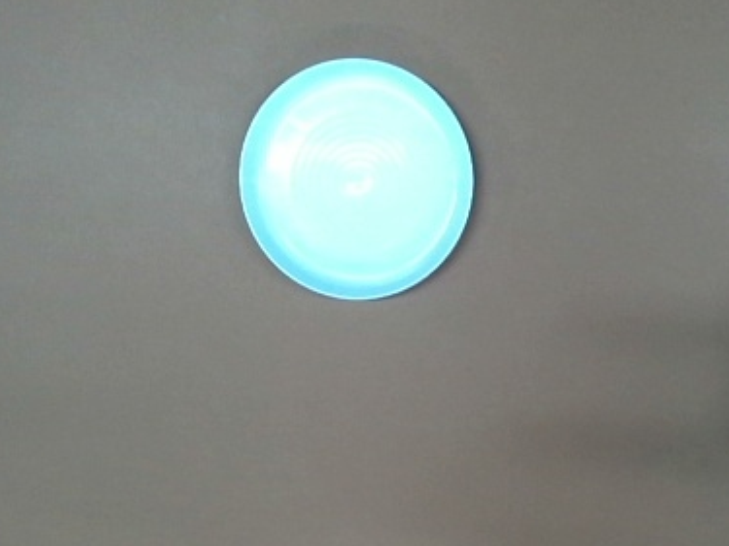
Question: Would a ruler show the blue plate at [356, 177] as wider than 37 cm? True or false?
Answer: False.

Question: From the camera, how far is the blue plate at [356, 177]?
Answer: It's about 0.596 m away.

